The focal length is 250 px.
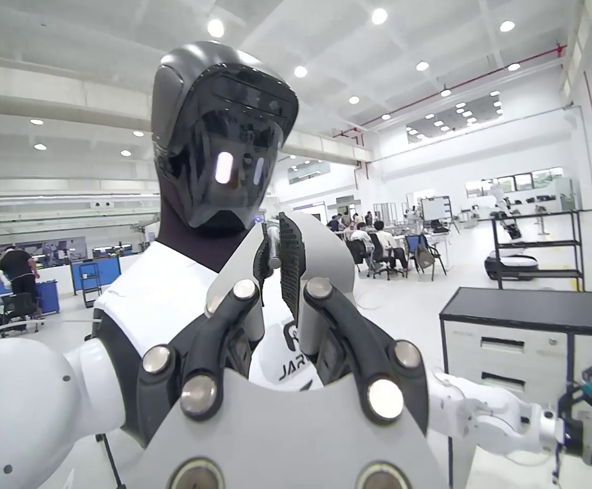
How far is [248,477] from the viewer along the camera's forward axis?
0.048 metres

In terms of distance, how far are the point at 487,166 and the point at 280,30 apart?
5.652m

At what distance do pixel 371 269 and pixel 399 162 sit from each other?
12.981ft

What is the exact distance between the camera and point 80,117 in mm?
3665

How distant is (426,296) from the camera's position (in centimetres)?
365.5

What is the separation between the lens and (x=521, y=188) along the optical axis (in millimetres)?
5336

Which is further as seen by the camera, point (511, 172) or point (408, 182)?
point (408, 182)

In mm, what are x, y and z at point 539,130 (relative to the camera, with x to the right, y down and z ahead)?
(5418, -2510, 4900)

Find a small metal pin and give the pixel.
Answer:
(273, 248)

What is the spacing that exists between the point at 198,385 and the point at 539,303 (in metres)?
1.212

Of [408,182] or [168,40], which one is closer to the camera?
[168,40]

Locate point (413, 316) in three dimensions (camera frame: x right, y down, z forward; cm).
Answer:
(145.4, 90.8, 310.9)

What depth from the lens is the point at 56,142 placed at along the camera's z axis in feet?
14.829

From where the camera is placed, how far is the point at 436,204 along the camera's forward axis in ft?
18.242

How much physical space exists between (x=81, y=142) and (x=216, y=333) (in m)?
6.680

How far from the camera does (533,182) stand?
16.867ft

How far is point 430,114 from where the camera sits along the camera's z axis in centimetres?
630.6

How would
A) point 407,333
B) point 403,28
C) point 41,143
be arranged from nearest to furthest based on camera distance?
point 407,333 < point 403,28 < point 41,143
